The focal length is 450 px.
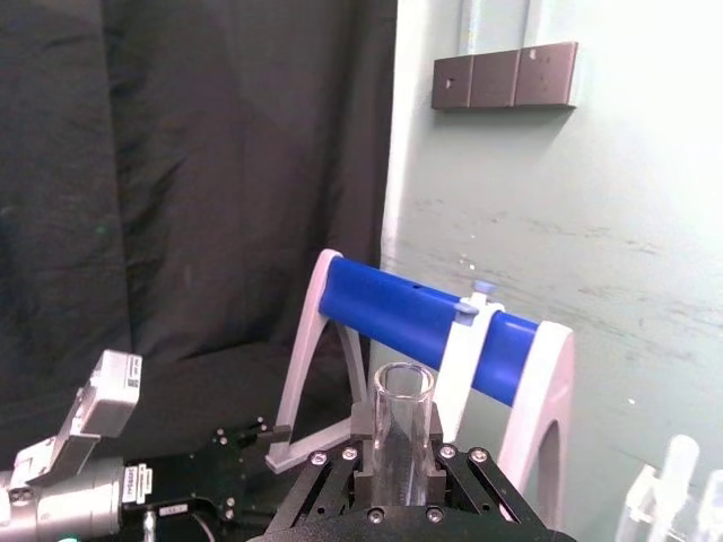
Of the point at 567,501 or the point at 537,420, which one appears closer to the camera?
the point at 537,420

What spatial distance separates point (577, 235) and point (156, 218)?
0.677m

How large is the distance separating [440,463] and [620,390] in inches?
27.19

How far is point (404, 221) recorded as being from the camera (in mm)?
983

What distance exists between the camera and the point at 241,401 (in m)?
0.708

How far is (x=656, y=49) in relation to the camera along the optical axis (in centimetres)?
59.2

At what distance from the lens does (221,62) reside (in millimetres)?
693

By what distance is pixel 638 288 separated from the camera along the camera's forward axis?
65.2 centimetres

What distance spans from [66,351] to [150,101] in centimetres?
41.3

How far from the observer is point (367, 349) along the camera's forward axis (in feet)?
3.604

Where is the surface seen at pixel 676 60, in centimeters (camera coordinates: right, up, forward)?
(41.4, 27.8, 57.9)

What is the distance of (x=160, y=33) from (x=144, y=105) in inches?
4.14

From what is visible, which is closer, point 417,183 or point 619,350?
point 619,350

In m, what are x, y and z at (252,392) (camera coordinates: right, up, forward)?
(-0.179, -0.199, 0.734)

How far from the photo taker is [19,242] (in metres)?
0.621

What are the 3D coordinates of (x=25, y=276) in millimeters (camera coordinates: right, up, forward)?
(-485, -6, 637)

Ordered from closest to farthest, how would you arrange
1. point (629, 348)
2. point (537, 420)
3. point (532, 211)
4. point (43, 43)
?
point (537, 420) → point (43, 43) → point (629, 348) → point (532, 211)

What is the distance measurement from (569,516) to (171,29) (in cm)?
104.6

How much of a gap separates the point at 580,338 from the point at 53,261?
82.9 cm

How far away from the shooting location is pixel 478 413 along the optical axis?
919mm

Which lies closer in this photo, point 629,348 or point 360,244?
point 629,348

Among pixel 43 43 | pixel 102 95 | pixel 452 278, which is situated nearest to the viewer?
pixel 43 43

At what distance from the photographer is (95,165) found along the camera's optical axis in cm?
64.3
